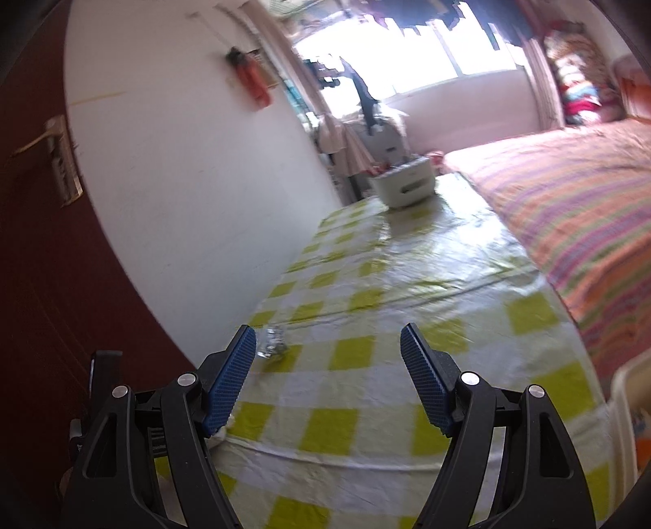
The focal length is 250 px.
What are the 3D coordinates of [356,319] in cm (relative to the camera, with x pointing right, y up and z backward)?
(4.2, -7.5, -35.2)

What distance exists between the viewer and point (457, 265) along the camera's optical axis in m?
0.350

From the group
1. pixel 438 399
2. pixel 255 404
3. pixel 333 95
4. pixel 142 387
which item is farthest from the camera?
pixel 333 95

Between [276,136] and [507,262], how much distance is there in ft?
4.079

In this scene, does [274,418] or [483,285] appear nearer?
[274,418]

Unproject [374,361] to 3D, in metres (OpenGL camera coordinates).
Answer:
(0.054, -0.108, -0.267)

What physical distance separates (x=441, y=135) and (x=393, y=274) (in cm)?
244.3

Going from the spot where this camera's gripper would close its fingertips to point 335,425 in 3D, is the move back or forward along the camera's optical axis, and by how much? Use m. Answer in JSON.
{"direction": "forward", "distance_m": 0.080}

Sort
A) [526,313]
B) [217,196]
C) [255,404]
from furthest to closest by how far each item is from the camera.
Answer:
[217,196], [255,404], [526,313]

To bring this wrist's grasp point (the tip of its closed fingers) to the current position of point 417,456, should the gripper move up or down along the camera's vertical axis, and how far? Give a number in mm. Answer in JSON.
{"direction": "down", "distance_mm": 114}

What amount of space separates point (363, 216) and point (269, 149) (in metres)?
0.632

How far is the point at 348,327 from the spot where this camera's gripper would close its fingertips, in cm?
22.3

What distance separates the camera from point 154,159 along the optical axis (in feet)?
1.821

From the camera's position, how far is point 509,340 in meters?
0.195

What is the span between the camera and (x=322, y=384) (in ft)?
0.879

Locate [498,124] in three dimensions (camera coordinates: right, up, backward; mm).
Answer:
(1795, 1494, -1835)

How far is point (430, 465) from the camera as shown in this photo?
134 mm

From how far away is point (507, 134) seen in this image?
72.73 inches

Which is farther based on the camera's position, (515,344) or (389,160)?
(389,160)

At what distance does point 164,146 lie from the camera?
59.0 cm

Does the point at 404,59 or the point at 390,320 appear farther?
the point at 404,59

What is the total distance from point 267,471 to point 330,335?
0.677 ft

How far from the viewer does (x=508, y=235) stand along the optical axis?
0.344 m

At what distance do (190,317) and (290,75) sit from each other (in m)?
1.700

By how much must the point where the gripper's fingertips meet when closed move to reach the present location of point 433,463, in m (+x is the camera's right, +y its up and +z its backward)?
(0.080, -0.114, -0.005)

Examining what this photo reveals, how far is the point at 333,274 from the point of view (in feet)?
1.696

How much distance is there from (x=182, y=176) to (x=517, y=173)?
101.4 centimetres
